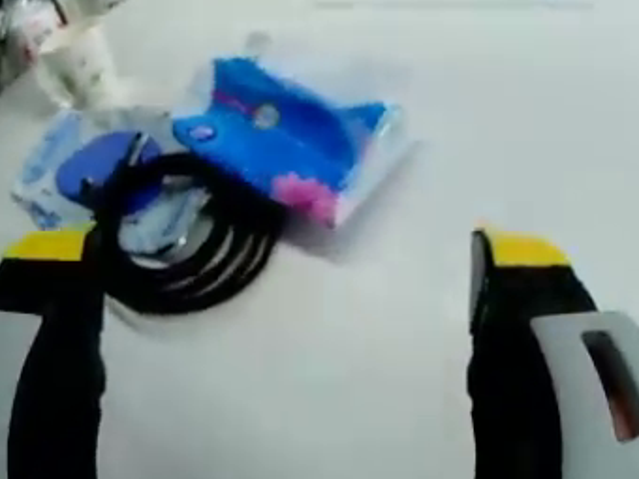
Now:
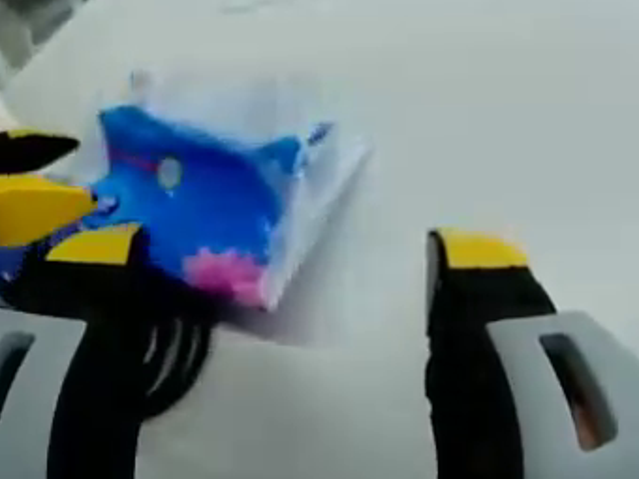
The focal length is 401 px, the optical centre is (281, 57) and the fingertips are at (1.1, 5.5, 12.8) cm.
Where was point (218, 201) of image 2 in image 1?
[305, 143]
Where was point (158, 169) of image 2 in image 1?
[256, 112]
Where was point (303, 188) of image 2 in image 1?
[379, 144]
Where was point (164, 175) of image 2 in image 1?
[261, 117]
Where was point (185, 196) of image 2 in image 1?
[276, 135]
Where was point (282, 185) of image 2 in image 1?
[362, 138]
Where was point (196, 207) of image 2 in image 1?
[285, 144]
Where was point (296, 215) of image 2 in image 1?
[369, 162]
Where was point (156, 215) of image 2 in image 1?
[249, 145]
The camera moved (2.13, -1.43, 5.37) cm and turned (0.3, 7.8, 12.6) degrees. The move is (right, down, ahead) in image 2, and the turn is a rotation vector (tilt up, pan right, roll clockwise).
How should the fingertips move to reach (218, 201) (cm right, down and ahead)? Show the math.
In image 1: (305, 143)
Lens distortion: too large to triangulate
Depth ≈ 16.0 cm
Right of the camera ≈ -2.6 cm
Down from the camera ≈ 6.1 cm
Offset = (right, down, depth) - fingertips = (-2.6, 6.1, 16.0) - (1.1, 5.5, 12.8) = (-3.7, 0.6, 3.2) cm
Is that point where the fingertips would close? no
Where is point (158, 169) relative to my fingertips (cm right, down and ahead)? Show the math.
In image 1: (256, 112)
Lens distortion: too large to triangulate
Depth ≈ 19.2 cm
Right of the camera ≈ -6.3 cm
Down from the camera ≈ 5.7 cm
Offset = (right, down, depth) - fingertips = (-6.3, 5.7, 19.2) - (1.1, 5.5, 12.8) = (-7.4, 0.2, 6.4) cm
Is that point where the fingertips would close? no
